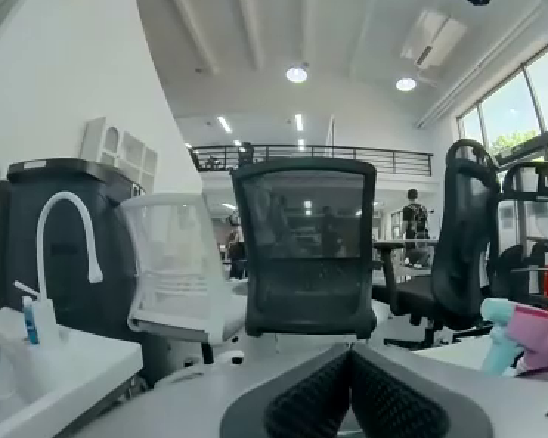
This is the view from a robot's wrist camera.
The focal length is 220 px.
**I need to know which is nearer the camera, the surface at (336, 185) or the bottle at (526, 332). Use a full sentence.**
Between the surface at (336, 185) and the bottle at (526, 332), the one closer to the camera is the bottle at (526, 332).

